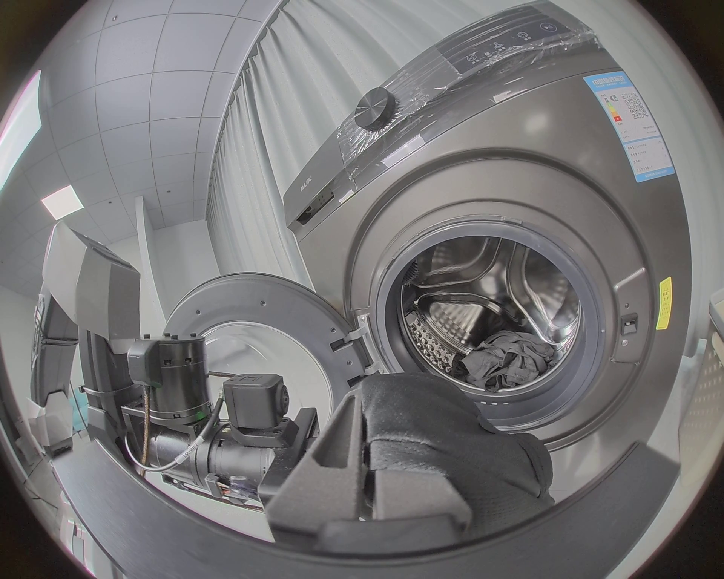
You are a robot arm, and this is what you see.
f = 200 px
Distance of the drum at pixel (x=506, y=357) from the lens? 32.1 cm
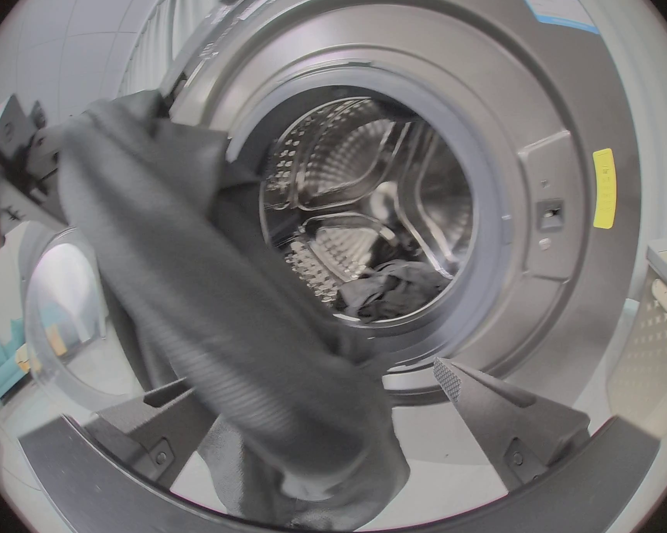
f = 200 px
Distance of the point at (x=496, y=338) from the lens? 14.9 cm
